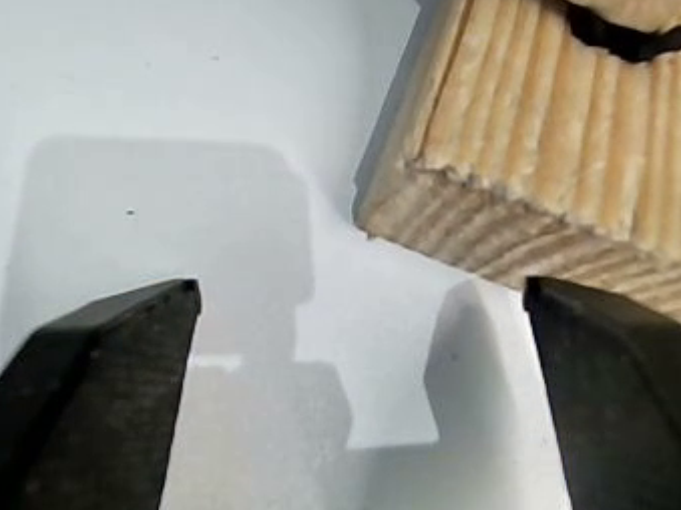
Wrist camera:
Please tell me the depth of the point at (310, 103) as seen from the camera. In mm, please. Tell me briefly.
Roughly 134 millimeters.

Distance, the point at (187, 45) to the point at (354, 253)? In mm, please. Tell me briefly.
Around 59 millimeters.

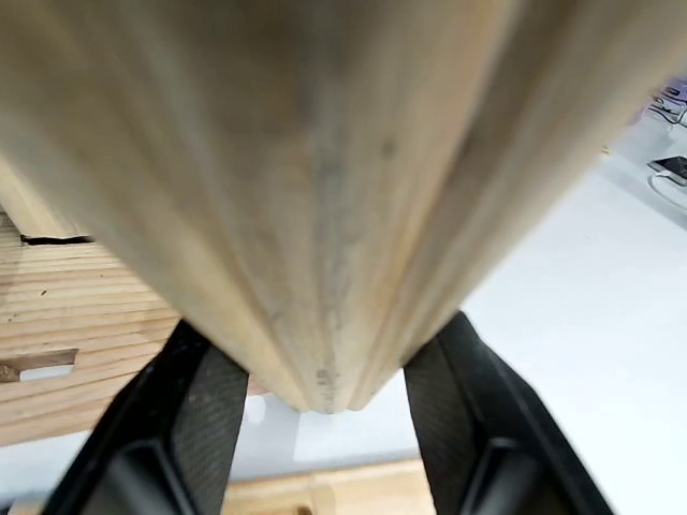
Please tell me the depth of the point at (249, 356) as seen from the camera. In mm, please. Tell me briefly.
Roughly 71 millimeters.

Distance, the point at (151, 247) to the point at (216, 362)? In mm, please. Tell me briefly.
Around 30 millimeters.

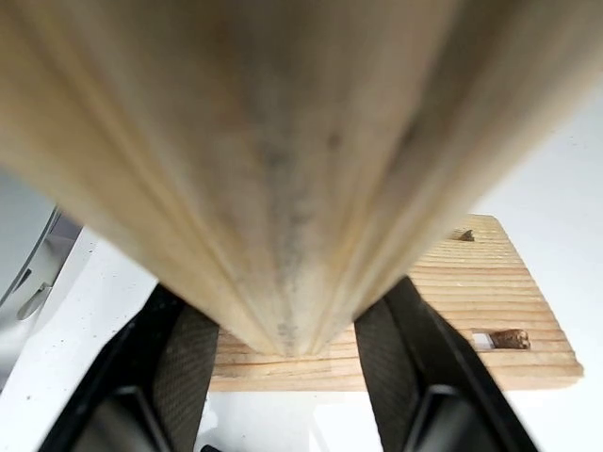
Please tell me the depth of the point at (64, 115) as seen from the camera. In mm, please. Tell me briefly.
Roughly 40 millimeters.

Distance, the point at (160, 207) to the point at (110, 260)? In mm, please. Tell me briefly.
Around 205 millimeters.

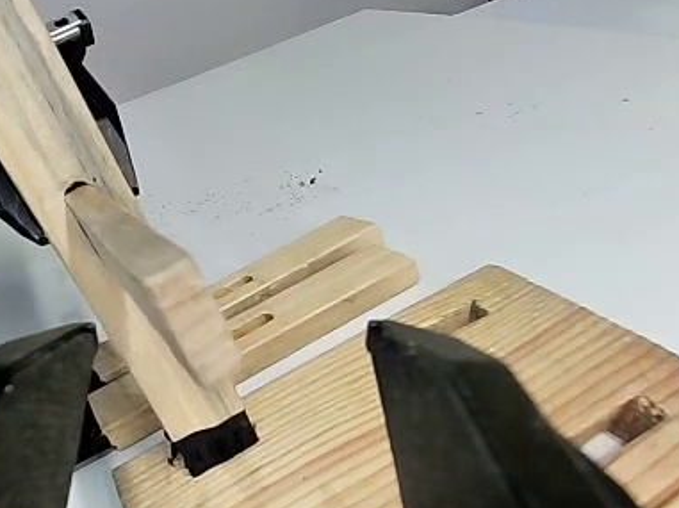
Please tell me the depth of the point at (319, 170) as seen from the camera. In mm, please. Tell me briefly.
Roughly 512 millimeters.

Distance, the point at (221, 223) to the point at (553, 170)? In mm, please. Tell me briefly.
Around 259 millimeters.

